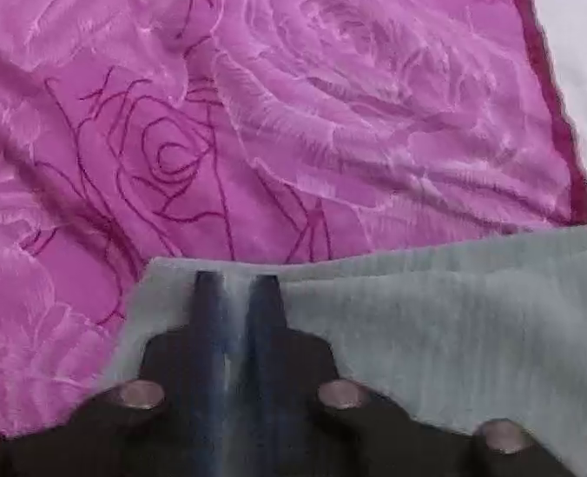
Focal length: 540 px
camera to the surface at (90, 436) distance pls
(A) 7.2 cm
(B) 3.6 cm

(A)

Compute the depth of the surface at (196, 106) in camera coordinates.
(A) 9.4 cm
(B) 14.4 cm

(B)

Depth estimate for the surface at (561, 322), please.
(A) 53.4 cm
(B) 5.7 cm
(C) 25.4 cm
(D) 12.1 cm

(D)

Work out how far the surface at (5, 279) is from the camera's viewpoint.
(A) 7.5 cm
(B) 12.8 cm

(B)

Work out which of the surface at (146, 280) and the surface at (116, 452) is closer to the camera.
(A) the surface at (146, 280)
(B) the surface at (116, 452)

(B)

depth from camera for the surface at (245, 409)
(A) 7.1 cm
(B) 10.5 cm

(B)

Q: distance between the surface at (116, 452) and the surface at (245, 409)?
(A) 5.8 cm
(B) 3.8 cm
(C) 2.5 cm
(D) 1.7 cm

(B)

